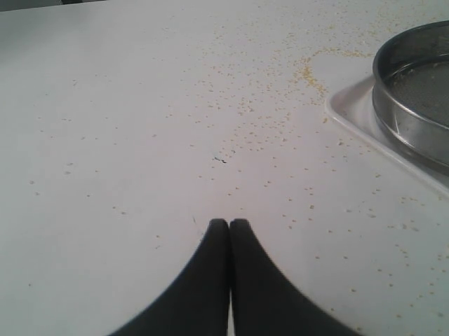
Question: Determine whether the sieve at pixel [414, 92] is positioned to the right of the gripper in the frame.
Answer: Yep

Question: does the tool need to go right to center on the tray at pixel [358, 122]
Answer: Yep

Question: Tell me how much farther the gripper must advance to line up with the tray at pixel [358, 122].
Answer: Approx. 22.6 cm.

